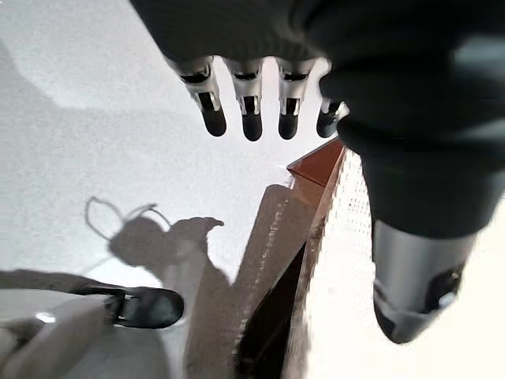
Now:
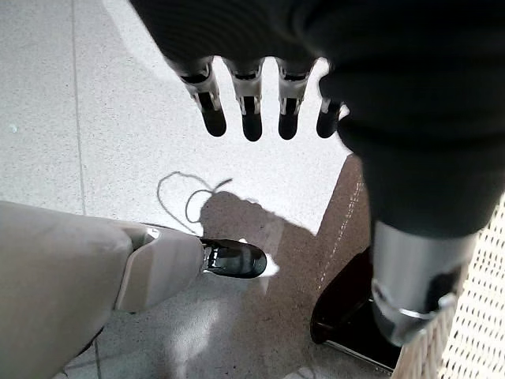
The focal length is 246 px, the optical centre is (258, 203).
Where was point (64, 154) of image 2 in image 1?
out of view
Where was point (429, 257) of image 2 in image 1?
on the gripper
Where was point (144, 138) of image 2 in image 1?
[37, 176]
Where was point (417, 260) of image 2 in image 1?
on the gripper
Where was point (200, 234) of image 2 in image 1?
[109, 280]
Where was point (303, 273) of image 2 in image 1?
[226, 309]
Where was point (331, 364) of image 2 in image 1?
out of view
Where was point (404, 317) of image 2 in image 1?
on the gripper
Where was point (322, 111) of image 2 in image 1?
on the gripper
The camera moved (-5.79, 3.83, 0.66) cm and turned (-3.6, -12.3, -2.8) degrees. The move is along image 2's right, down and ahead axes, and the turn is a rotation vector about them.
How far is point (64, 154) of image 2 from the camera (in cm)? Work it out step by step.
Match in image 1: out of view, so can't triangulate
Depth by eye ~ 48.7 cm
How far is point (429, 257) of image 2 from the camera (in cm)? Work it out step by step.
Match in image 1: it moves with the camera, so can't triangulate
Depth by eye ~ 7.1 cm
